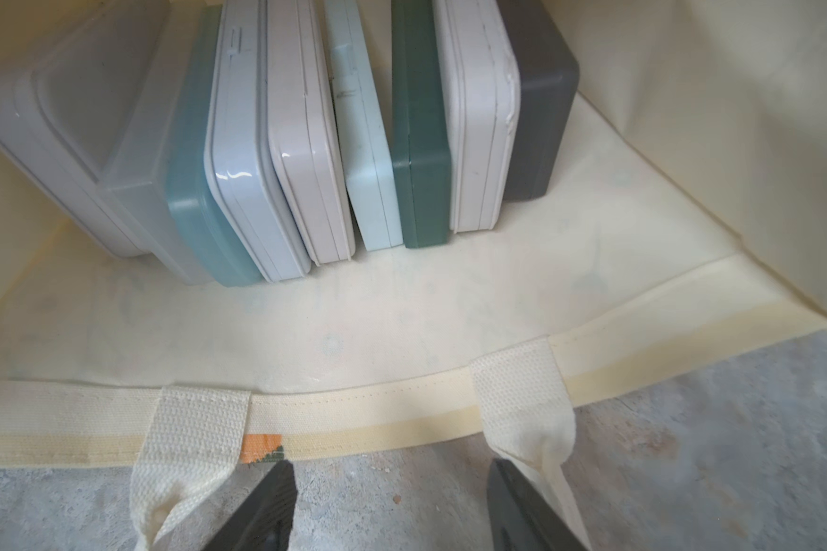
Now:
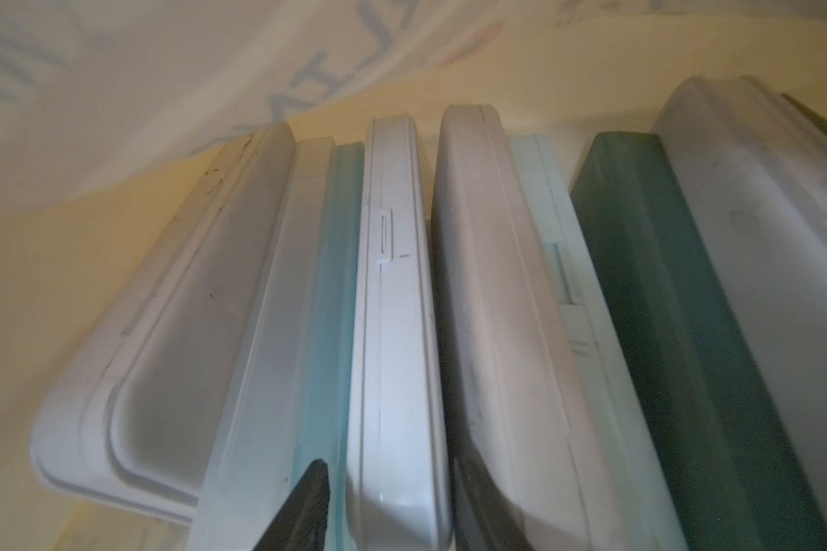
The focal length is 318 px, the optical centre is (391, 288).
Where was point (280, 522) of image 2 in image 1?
on the gripper
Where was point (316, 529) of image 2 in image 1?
on the gripper
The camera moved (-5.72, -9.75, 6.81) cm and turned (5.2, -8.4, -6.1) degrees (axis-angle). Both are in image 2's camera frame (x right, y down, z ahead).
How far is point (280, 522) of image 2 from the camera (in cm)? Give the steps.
Match in image 1: it moves with the camera, so can't triangulate
Depth ≈ 6.8 cm
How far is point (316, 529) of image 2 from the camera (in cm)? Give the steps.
Match in image 1: it moves with the camera, so can't triangulate
Depth ≈ 7.5 cm
